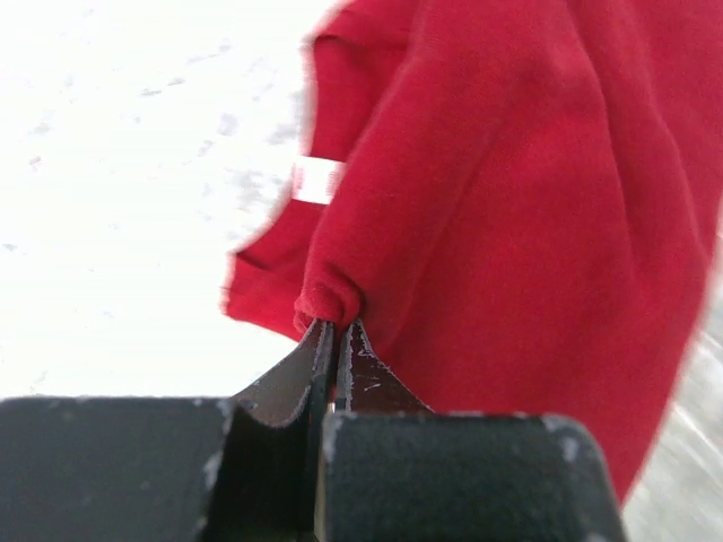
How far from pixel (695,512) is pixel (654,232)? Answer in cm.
It's about 14.5cm.
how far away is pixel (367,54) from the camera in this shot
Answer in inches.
The depth is 10.2in.
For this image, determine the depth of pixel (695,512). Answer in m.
It's 0.220m away.
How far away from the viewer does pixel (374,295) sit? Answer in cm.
15.3cm.
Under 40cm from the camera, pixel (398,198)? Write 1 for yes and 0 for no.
1
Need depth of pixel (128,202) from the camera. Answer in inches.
About 11.5in from the camera.
